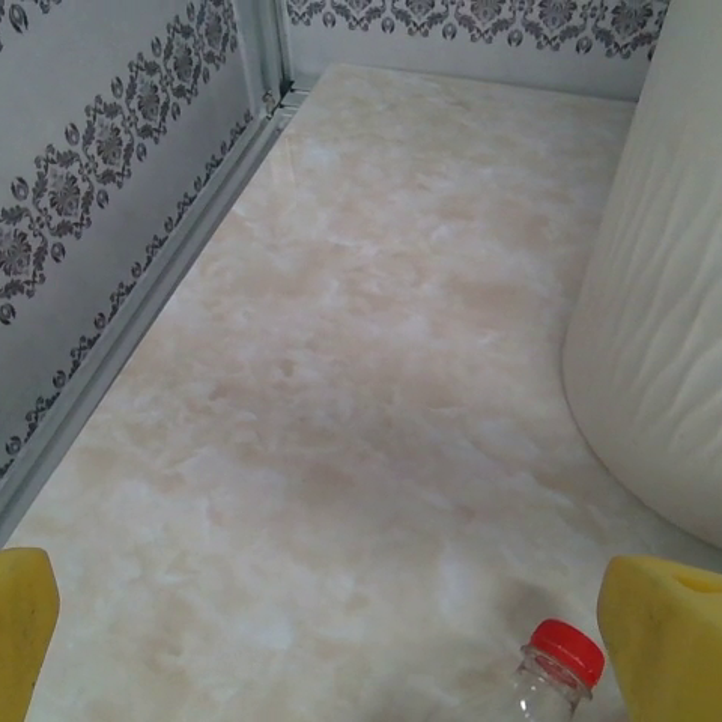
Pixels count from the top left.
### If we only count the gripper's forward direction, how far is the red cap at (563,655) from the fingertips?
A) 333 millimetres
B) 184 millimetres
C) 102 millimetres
C)

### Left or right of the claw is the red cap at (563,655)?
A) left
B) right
B)

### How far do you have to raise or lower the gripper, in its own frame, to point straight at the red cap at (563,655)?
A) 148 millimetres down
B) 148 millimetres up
A)

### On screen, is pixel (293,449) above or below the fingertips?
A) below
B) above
B)

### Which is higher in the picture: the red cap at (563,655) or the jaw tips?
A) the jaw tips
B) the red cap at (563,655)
A)

